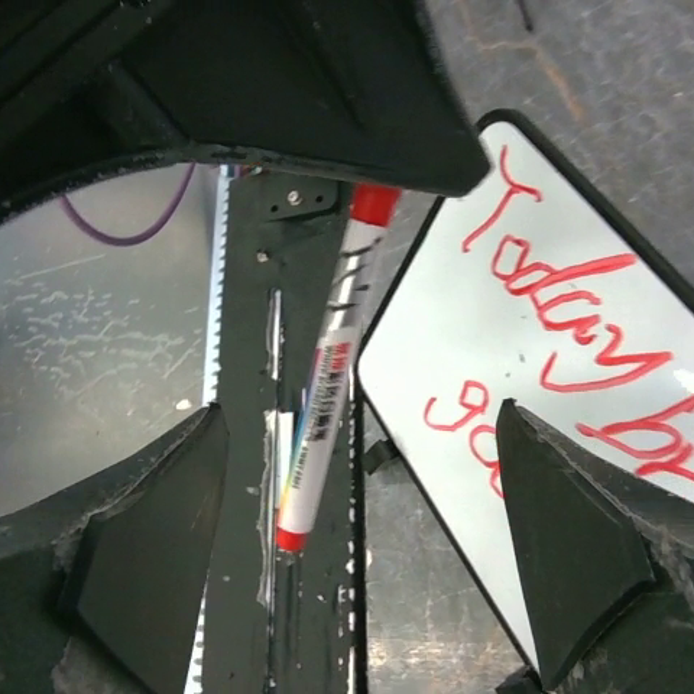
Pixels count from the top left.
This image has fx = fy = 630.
camera-to-pen near (x=375, y=198) distance:
15.9 cm
the pen near (x=375, y=198) left-right offset from the fingertips:
0.3 cm right
